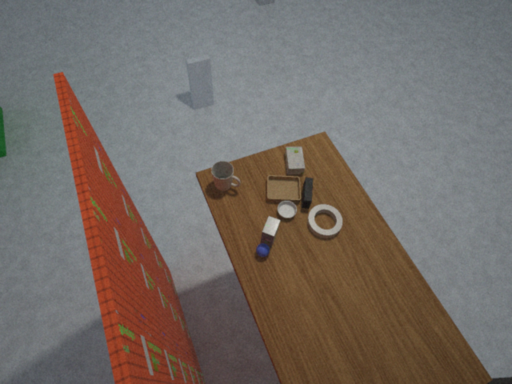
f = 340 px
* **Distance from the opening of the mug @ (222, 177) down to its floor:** 82 mm
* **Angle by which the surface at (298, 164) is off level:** 3°
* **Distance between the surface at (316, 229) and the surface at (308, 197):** 111 mm
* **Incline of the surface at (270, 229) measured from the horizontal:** 1°
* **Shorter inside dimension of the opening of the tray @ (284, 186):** 90 mm
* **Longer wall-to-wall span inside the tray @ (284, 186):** 110 mm
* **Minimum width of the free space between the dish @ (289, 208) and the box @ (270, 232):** 53 mm
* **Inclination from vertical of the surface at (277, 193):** 90°
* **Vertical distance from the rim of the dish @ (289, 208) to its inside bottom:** 17 mm
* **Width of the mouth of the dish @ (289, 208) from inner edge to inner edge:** 63 mm
